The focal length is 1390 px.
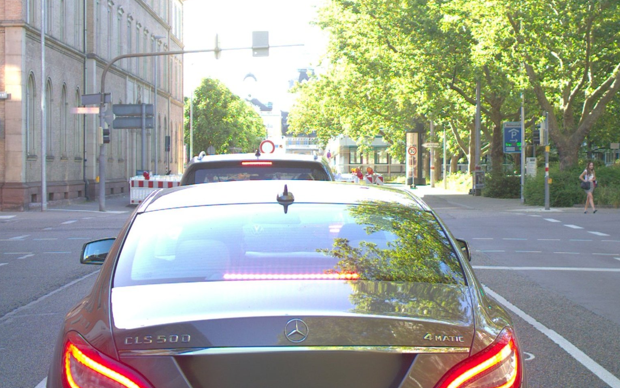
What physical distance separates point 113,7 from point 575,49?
65.2 ft

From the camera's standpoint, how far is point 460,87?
72.5 m

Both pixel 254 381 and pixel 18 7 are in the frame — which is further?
pixel 18 7

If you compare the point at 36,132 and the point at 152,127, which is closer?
the point at 36,132

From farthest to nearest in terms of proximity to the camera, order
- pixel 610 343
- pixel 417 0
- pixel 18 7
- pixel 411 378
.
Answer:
pixel 417 0 → pixel 18 7 → pixel 610 343 → pixel 411 378

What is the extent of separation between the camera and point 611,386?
379 inches

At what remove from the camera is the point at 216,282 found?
5.17 meters

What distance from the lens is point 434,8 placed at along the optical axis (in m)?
65.9

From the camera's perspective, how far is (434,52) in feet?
215

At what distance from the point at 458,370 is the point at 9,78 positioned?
135 ft

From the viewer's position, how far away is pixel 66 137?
164 ft

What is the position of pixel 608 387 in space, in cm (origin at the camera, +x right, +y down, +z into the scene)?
(206, 132, 955)

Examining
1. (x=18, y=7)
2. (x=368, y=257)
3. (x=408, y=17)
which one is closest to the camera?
(x=368, y=257)

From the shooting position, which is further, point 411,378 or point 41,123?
point 41,123

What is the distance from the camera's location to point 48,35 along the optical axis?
46.4 meters

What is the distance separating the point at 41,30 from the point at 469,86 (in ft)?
96.5

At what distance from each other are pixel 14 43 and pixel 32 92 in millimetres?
1671

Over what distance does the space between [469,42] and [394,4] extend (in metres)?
7.00

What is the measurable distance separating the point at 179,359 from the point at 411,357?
76 cm

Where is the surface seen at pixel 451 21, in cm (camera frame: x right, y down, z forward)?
(669, -809, 6540)

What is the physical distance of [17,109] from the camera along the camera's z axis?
44346mm

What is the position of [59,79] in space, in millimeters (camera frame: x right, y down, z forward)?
(-8804, -3986, 48770)

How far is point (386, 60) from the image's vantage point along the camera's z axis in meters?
71.9
